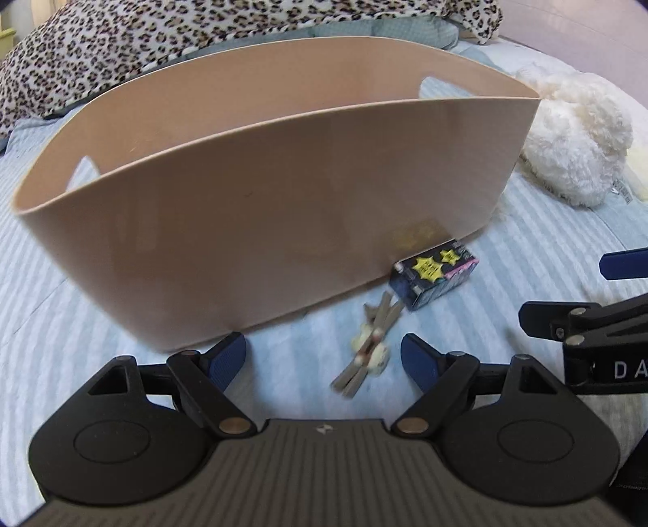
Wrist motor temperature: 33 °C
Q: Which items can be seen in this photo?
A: There is a tan bin, a small dark box with yellow stars, a bundle of sticks, a fluffy white object, leopard-print fabric, a striped cover and black gripper parts.
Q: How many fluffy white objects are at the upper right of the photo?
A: There is one fluffy white object there.
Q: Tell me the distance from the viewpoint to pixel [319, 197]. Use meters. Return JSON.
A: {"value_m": 0.108}
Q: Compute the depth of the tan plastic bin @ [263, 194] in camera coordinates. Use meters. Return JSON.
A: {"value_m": 0.096}
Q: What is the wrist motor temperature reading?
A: 33 °C
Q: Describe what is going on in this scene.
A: A tan bin with cut-out handles sits on a light blue and white striped cover, with a small dark box and a bundle of sticks next to it. Black gripper parts with dark blue tips reach in from the bottom and right edges. A leopard-print fabric item and a fluffy white object are in the background.
